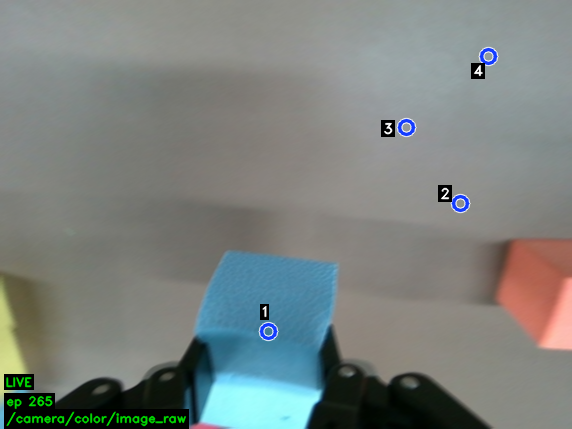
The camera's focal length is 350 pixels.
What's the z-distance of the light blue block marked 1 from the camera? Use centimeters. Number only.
14.0
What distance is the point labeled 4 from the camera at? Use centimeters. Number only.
23.3
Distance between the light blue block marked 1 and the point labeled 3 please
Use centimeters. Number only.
18.4
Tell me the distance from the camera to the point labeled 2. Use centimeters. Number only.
27.2
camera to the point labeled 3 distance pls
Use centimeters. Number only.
25.2
